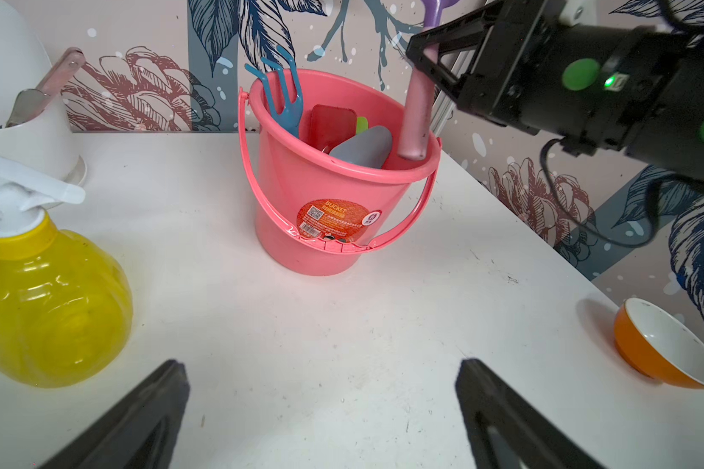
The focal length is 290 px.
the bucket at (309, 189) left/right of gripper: left
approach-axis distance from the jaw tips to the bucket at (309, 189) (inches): 7
